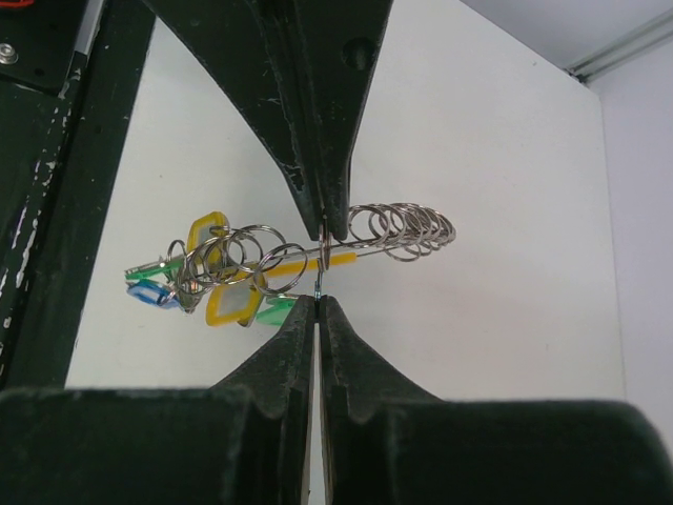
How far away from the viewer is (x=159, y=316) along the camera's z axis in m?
0.334

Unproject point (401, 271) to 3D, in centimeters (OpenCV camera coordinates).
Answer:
(6.6, 2.0, 47.1)

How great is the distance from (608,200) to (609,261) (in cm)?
10.6

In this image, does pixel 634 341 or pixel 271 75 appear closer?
pixel 271 75

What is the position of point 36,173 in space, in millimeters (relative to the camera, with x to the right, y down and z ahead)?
(-209, -55, 306)

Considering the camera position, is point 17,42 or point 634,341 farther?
point 634,341

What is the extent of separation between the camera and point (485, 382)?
50.7 cm

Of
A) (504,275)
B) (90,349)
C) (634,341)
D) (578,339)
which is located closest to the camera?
(90,349)

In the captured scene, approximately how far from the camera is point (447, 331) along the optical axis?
0.491 metres

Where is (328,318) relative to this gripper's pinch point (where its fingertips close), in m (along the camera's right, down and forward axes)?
(0.005, 0.000, -0.031)

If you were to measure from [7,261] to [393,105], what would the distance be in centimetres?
39.9

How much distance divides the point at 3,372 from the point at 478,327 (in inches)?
17.48

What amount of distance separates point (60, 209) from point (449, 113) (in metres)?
0.444

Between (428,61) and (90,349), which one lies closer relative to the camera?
(90,349)

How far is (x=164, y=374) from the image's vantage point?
0.328 metres

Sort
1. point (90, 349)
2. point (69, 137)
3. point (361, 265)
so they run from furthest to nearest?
point (361, 265), point (69, 137), point (90, 349)

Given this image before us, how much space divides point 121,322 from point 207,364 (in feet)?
0.234

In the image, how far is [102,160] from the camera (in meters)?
0.339

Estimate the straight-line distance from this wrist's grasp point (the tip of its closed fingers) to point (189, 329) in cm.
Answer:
22.6

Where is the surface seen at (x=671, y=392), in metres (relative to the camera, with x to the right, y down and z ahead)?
(0.442, 0.186, 0.606)

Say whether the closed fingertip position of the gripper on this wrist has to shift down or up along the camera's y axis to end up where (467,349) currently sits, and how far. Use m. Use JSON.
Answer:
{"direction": "down", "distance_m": 0.090}

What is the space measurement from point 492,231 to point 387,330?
0.210m

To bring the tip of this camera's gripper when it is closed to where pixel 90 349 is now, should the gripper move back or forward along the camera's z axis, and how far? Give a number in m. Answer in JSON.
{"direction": "forward", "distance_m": 0.156}

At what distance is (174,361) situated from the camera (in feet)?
1.094

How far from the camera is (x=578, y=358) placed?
0.608 m

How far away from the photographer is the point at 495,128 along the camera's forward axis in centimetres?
60.9

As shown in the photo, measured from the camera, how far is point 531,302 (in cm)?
57.9
